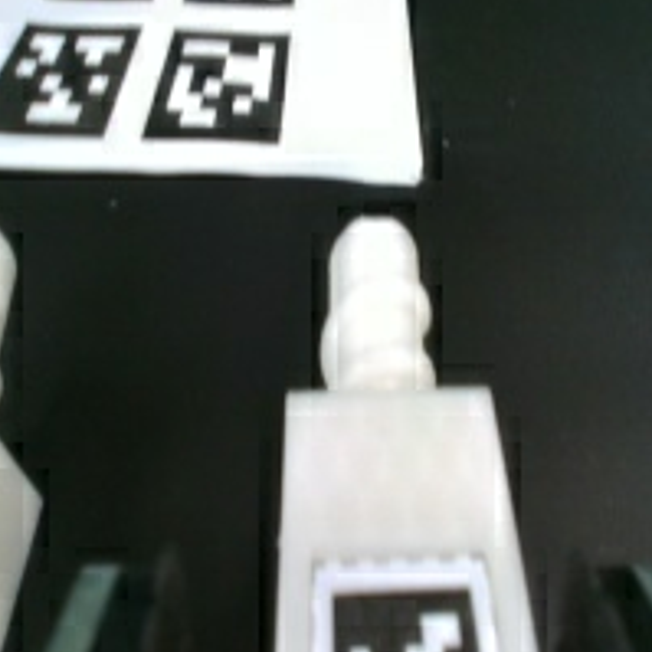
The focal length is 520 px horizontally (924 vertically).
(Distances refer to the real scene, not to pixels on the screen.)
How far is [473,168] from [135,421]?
0.384 feet

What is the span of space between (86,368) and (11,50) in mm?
117

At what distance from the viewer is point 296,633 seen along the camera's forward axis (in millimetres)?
70

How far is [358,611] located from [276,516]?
0.163 feet

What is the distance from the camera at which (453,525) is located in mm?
76

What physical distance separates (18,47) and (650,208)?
23.7cm

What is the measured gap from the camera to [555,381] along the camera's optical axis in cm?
13.5

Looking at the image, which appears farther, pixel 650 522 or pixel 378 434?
pixel 650 522

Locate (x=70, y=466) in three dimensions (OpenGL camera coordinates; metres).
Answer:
(-0.060, -0.019, -0.124)

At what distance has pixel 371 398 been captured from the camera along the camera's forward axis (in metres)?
0.086

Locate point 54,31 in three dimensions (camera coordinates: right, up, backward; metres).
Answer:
(-0.112, 0.068, -0.218)

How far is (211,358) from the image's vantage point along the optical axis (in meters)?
0.139

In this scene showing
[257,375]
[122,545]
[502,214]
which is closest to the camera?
[122,545]

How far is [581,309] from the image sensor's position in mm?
147

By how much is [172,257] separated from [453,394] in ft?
0.326

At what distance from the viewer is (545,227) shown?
0.535 feet

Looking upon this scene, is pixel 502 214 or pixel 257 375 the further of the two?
pixel 502 214

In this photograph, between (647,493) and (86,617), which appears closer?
(86,617)

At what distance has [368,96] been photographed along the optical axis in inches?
7.76

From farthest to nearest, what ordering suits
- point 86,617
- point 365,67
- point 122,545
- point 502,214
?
point 365,67, point 502,214, point 122,545, point 86,617

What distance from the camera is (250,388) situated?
0.134 metres

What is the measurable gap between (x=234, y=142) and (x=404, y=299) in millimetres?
98

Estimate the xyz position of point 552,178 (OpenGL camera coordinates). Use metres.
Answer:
(0.077, 0.028, -0.174)
